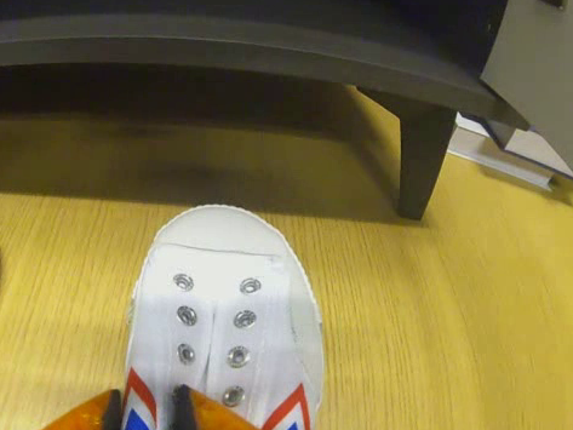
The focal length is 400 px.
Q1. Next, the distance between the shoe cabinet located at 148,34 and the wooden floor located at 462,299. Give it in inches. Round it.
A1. 10 in

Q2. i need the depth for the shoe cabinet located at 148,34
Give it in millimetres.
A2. 139 mm

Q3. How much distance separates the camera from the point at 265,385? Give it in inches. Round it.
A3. 5 in

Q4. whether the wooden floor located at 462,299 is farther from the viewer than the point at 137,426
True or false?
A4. True

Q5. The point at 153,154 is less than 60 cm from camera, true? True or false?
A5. True

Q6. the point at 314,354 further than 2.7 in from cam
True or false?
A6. True

